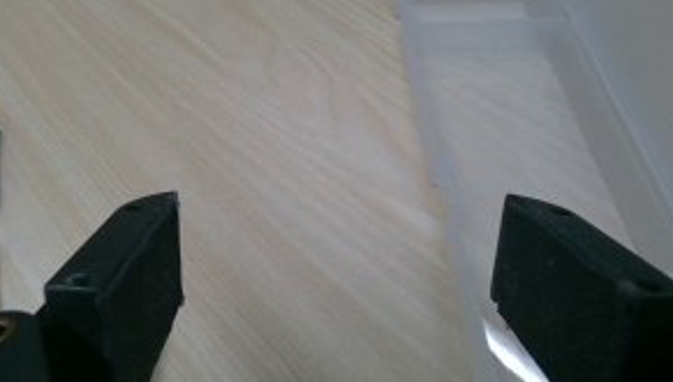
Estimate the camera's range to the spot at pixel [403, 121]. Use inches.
About 8.7 inches
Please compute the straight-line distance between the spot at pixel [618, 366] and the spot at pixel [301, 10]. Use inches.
About 9.1 inches
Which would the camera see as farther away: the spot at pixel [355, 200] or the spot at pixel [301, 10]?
The spot at pixel [301, 10]
